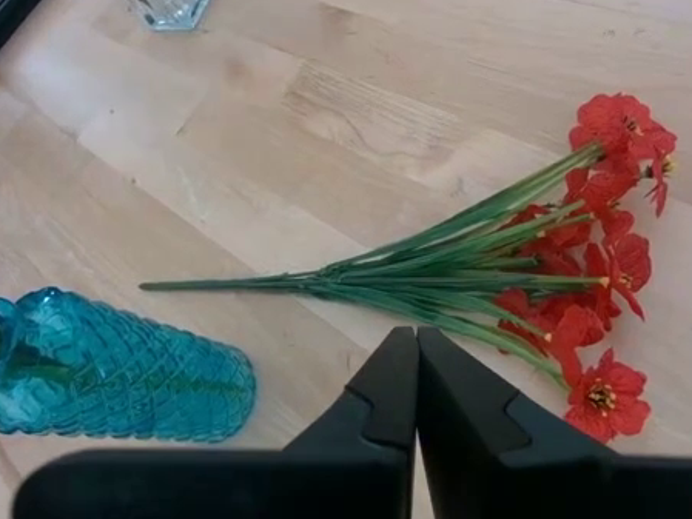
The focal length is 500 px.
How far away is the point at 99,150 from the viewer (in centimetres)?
40.4

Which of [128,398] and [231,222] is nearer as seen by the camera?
[128,398]

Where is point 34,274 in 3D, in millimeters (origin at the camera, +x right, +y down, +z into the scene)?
(-231, 11, 378)

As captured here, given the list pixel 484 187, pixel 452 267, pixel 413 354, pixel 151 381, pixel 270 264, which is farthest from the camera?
pixel 270 264

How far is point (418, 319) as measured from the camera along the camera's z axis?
0.245 meters

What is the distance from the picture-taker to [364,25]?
341 millimetres

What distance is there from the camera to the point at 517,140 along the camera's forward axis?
0.265 m

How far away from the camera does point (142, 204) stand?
0.361 metres

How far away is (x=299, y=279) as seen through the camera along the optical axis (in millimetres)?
283

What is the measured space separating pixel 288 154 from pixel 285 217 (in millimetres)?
46

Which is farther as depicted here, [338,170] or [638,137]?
[338,170]

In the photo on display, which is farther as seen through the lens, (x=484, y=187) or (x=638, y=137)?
(x=484, y=187)

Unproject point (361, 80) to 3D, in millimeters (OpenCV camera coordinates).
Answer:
(10, -117, 324)

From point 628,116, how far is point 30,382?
0.811ft

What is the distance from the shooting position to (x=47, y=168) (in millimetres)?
422

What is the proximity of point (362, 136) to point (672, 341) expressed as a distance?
7.82 inches

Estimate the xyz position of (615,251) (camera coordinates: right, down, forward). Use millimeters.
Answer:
(103, -3, 184)

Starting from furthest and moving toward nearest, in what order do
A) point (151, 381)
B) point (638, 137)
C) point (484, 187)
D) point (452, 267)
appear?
1. point (484, 187)
2. point (452, 267)
3. point (151, 381)
4. point (638, 137)

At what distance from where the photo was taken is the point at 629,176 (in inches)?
7.40

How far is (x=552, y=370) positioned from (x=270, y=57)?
11.46 inches

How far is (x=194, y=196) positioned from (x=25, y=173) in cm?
19.3

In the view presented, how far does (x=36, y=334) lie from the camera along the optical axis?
0.179m

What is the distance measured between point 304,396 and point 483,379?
0.640 feet
